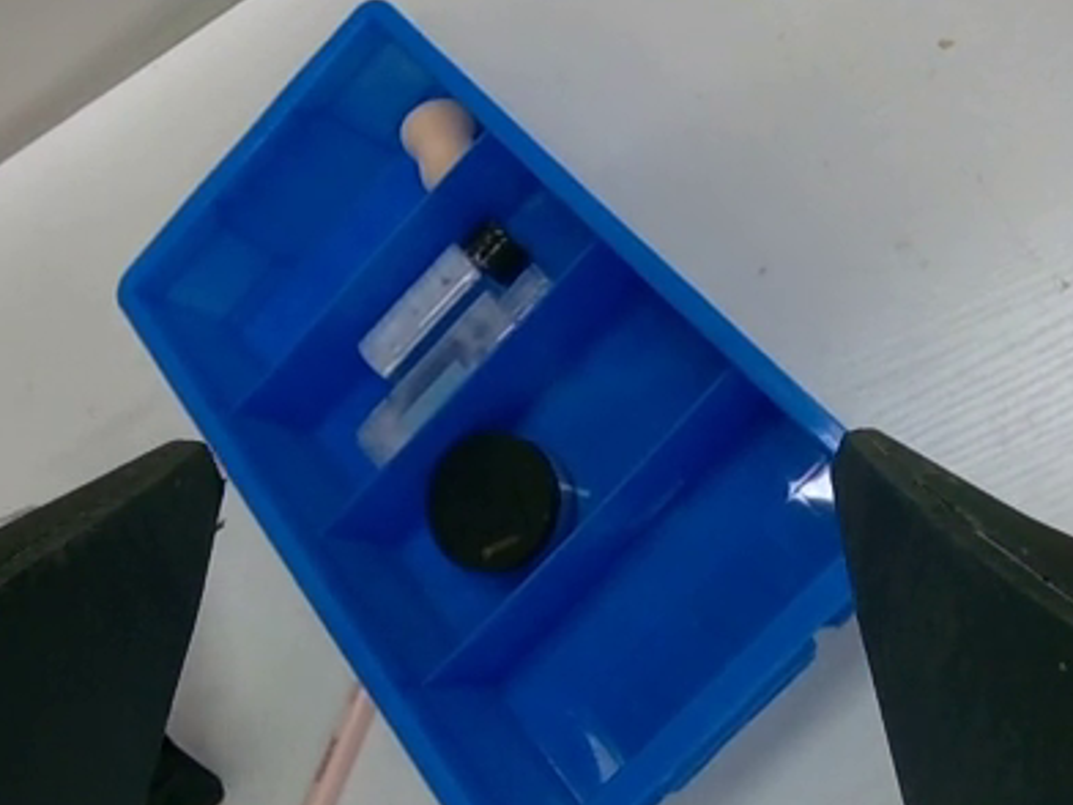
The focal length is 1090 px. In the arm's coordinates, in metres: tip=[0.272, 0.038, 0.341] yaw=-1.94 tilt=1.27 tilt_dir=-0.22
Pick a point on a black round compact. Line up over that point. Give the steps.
Black round compact: at (496, 494)
Where the gripper would land: (905, 625)
Error right in the image ≈ -0.159 m
Error up in the image ≈ 0.060 m
Image right, in the arm's axes = (cos(yaw), sin(yaw)) = (cos(-1.94), sin(-1.94)) = (-0.361, -0.933)
Image up, in the arm's axes = (-sin(yaw), cos(yaw)) = (0.933, -0.361)
Move = error right · image right + error up · image up = -0.159 · (-0.361, -0.933) + 0.060 · (0.933, -0.361) = (0.113, 0.127) m
New position = tip + move = (0.272, 0.038) + (0.113, 0.127) = (0.385, 0.165) m
Distance to move = √(0.113² + 0.127²) = 0.170 m
Lined up before the move (within 0.02 m)? 0.170 ≥ 0.02, so no
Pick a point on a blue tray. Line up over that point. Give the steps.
Blue tray: at (559, 694)
Where the gripper would land: (905, 625)
Error right in the image ≈ -0.145 m
Error up in the image ≈ -0.022 m
Image right, in the arm's axes = (cos(yaw), sin(yaw)) = (cos(-1.94), sin(-1.94)) = (-0.361, -0.933)
Image up, in the arm's axes = (-sin(yaw), cos(yaw)) = (0.933, -0.361)
Move = error right · image right + error up · image up = -0.145 · (-0.361, -0.933) + (-0.022) · (0.933, -0.361) = (0.032, 0.143) m
New position = tip + move = (0.272, 0.038) + (0.032, 0.143) = (0.304, 0.181) m
Distance to move = √(0.032² + 0.143²) = 0.147 m
Lined up before the move (within 0.02 m)? 0.147 ≥ 0.02, so no
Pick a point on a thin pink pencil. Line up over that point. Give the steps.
Thin pink pencil: at (332, 789)
Where the gripper would land: (905, 625)
Error right in the image ≈ -0.264 m
Error up in the image ≈ -0.063 m
Image right, in the arm's axes = (cos(yaw), sin(yaw)) = (cos(-1.94), sin(-1.94)) = (-0.361, -0.933)
Image up, in the arm's axes = (-sin(yaw), cos(yaw)) = (0.933, -0.361)
Move = error right · image right + error up · image up = -0.264 · (-0.361, -0.933) + (-0.063) · (0.933, -0.361) = (0.037, 0.269) m
New position = tip + move = (0.272, 0.038) + (0.037, 0.269) = (0.309, 0.307) m
Distance to move = √(0.037² + 0.269²) = 0.272 m
Lined up before the move (within 0.02 m)? 0.272 ≥ 0.02, so no
